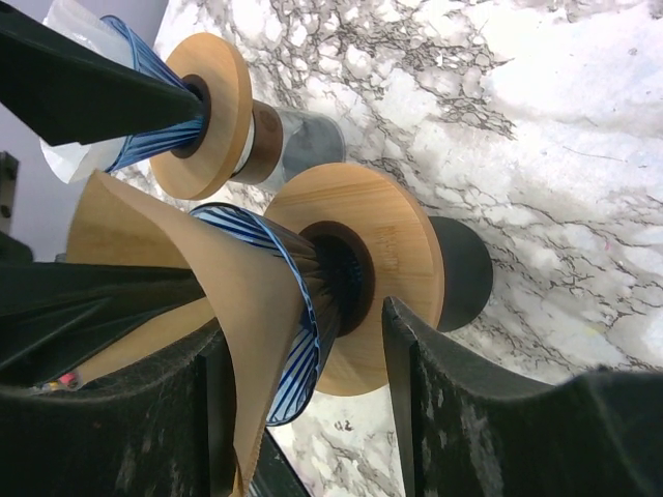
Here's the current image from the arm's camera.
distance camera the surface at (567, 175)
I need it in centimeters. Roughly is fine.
27 centimeters
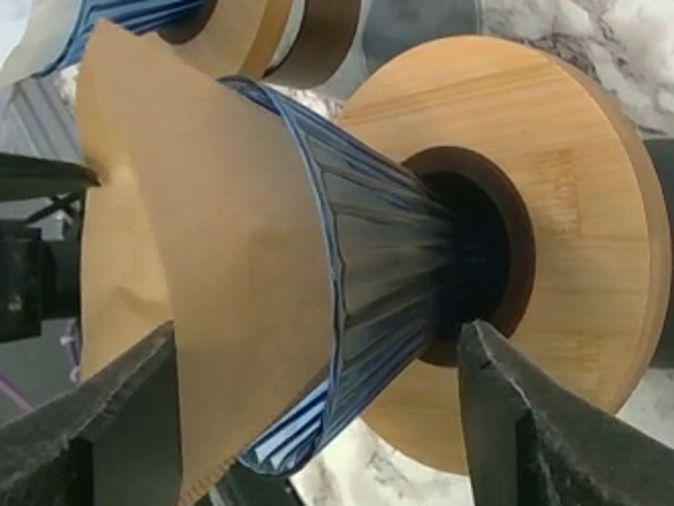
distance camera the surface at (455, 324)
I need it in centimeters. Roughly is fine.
22 centimeters
